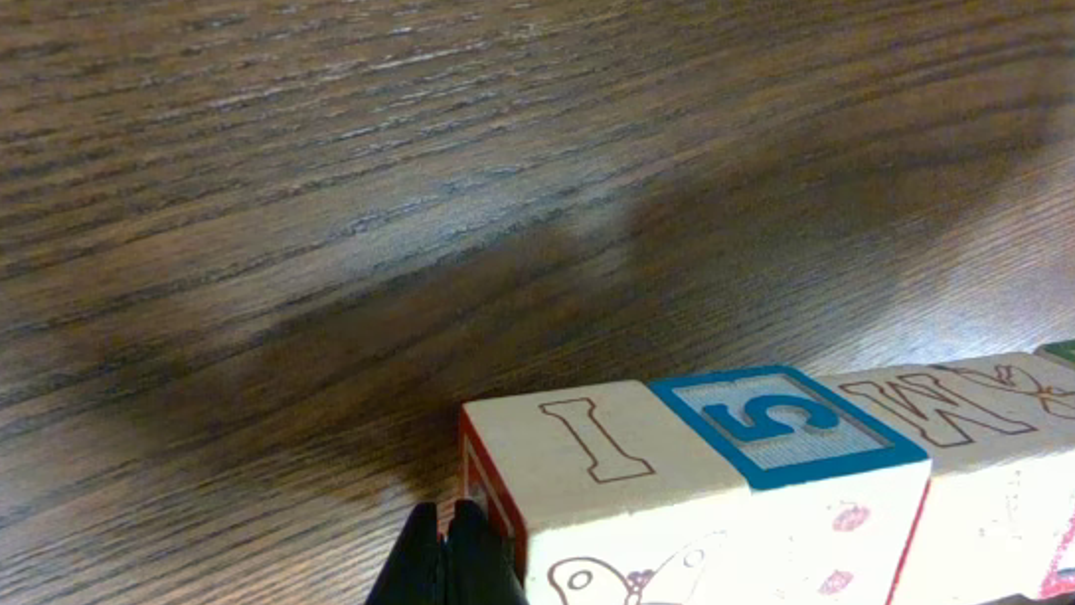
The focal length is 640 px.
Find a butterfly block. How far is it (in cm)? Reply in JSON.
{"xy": [991, 412], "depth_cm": 10.5}
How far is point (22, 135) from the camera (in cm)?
6.3
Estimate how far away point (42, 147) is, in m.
0.06
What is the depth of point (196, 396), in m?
0.08
